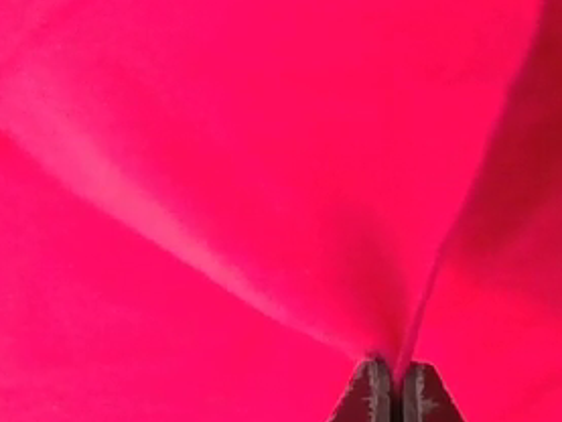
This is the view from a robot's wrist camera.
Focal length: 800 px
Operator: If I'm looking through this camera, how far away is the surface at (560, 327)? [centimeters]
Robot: Looking through the camera, the surface at (560, 327) is about 21.5cm away.
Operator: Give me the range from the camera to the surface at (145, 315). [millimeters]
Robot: The distance from the camera to the surface at (145, 315) is 277mm.
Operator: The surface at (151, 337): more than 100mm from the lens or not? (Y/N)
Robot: Y
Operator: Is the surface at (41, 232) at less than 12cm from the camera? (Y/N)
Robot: N
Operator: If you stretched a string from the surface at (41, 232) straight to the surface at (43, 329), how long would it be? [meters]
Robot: Measured in 3D, the distance from the surface at (41, 232) to the surface at (43, 329) is 0.037m.
